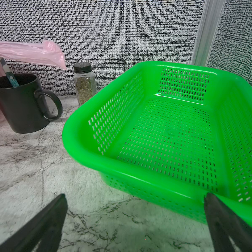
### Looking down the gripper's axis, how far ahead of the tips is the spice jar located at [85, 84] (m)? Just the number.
0.293

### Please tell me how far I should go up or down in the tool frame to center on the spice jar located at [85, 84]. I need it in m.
up by 0.009

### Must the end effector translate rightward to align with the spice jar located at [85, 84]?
nope

